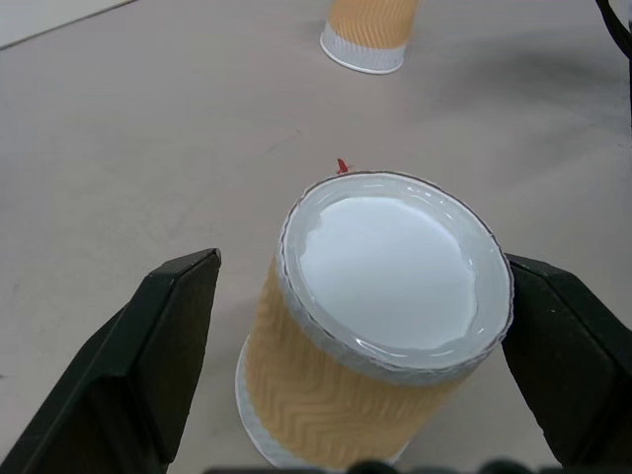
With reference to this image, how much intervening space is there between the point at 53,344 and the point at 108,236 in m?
0.050

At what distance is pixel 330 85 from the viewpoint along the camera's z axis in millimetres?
272

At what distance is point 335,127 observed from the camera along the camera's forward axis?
24.3 cm

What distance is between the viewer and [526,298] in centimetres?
8.3

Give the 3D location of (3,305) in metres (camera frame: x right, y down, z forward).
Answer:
(-0.119, 0.025, 0.146)

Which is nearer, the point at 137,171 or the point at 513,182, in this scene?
the point at 137,171

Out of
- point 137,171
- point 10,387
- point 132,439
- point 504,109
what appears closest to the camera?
point 132,439

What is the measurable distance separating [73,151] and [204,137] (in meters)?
0.066

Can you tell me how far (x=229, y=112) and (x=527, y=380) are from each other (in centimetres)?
21.0

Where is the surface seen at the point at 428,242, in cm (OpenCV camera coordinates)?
(2.6, 0.1, 9.0)

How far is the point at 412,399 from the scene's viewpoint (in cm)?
7.9

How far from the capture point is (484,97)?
11.78 inches

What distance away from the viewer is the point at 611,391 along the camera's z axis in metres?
0.060

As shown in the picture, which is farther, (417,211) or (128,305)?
(417,211)

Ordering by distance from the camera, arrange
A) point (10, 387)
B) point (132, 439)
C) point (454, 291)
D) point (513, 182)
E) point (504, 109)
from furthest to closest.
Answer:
point (504, 109)
point (513, 182)
point (10, 387)
point (454, 291)
point (132, 439)

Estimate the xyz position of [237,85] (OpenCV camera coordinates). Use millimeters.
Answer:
(-52, -101, 253)

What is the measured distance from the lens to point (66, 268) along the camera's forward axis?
0.523ft

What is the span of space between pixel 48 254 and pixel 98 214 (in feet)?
0.086

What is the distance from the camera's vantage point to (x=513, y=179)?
0.242 metres

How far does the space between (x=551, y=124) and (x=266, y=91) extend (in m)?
0.214

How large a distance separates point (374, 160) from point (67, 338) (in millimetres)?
174

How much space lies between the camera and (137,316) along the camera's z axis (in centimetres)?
6.6

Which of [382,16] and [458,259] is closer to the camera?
[458,259]
